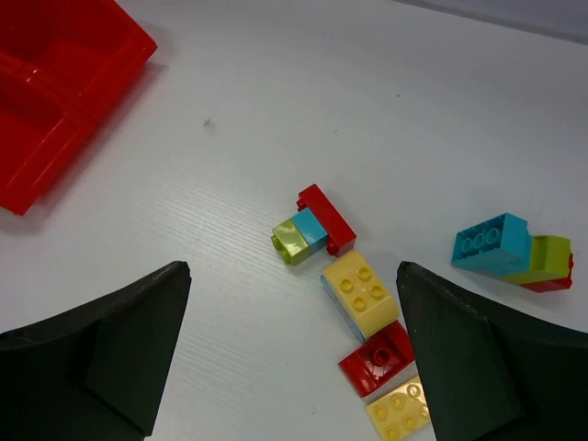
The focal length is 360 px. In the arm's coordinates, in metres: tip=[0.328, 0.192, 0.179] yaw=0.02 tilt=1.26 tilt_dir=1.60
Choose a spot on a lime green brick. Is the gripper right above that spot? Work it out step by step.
Lime green brick: pixel (552, 250)
Where the gripper would land: (305, 325)
Error right in the image ~ 0.191 m
Error up in the image ~ 0.046 m
Image right, in the arm's axes = (cos(yaw), sin(yaw)) = (cos(0.02), sin(0.02)) = (1.000, 0.020)
Image up, in the arm's axes = (-sin(yaw), cos(yaw)) = (-0.020, 1.000)
Move = error right * image right + error up * image up = 0.191 * (1.000, 0.020) + 0.046 * (-0.020, 1.000) = (0.190, 0.050) m
Goal = tip + move = (0.328, 0.192) + (0.190, 0.050) = (0.518, 0.242) m
Distance to move = sqrt(0.190**2 + 0.050**2) = 0.196 m
Lined up (within 0.02 m)? 0.196 >= 0.02, so no
